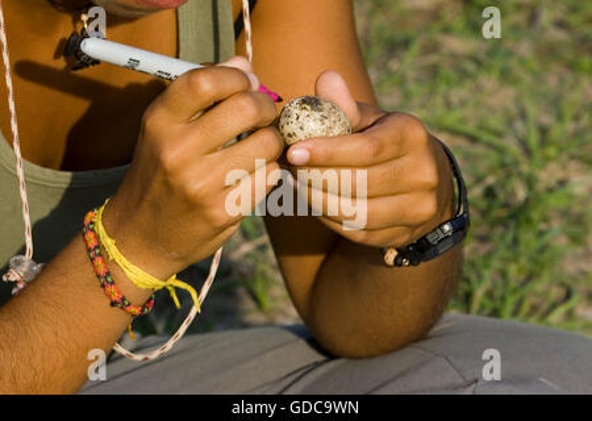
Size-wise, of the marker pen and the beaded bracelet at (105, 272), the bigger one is the marker pen.
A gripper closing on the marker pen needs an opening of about 11 millimetres.
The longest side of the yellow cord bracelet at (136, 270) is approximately 71 millimetres.
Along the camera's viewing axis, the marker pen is 612 millimetres out.
